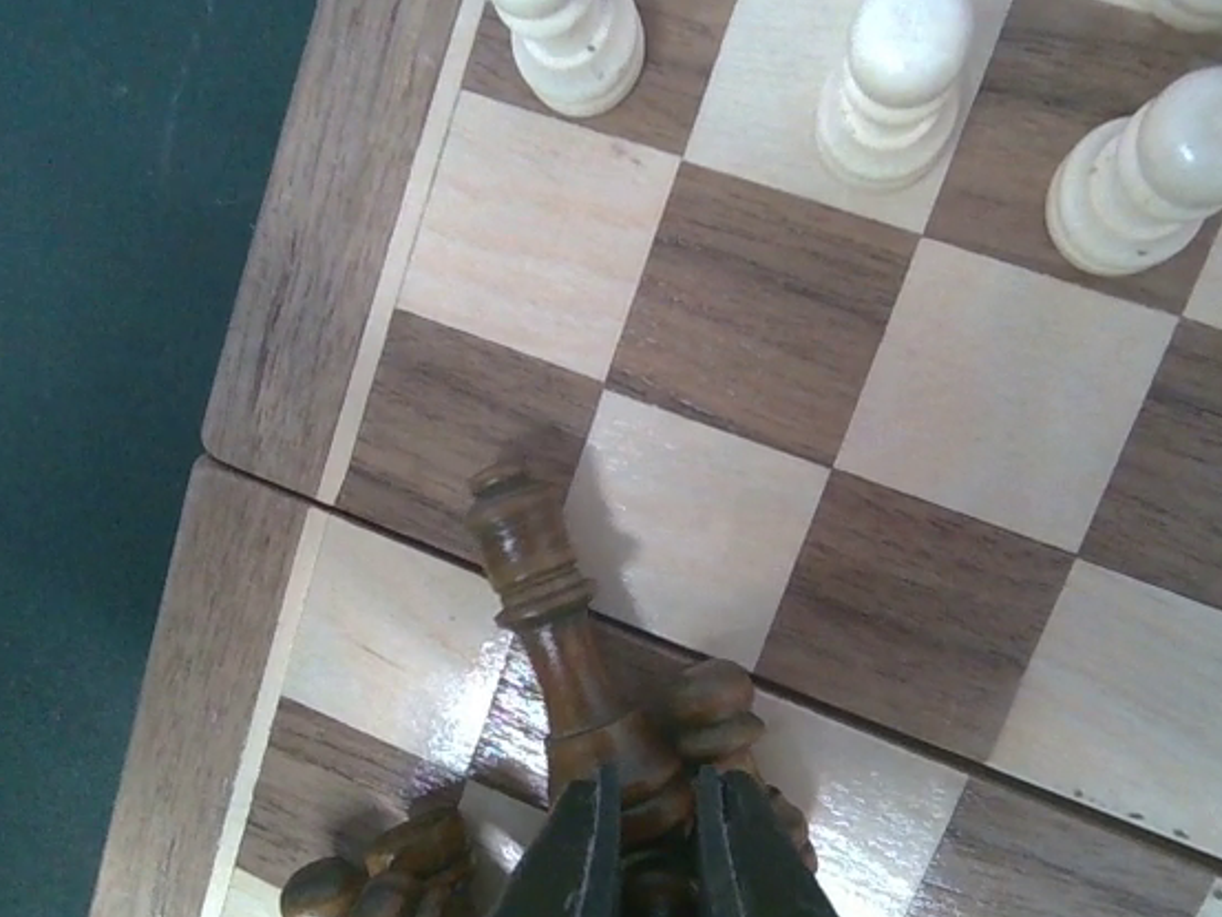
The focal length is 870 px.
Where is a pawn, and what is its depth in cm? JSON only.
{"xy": [1134, 191], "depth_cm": 8.1}
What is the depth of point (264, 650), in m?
0.126
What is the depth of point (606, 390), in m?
0.111
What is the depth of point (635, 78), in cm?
10.5
